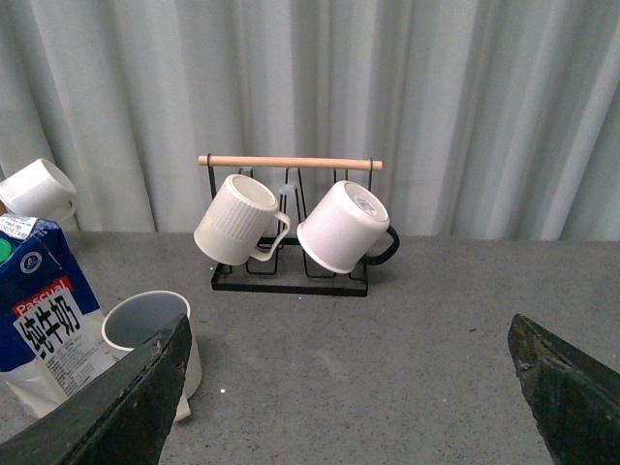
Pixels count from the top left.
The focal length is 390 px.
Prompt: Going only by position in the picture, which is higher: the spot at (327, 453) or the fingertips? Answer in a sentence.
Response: In the picture, the fingertips appear higher than the spot at (327, 453).

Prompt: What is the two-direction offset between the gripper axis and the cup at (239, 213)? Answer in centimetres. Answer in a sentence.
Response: Move the gripper 9.6 cm to the left and 14.3 cm down.

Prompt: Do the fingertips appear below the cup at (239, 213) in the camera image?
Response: Yes.

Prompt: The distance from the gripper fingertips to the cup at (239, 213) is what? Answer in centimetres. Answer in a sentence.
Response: I'd put it at 38.9 cm.

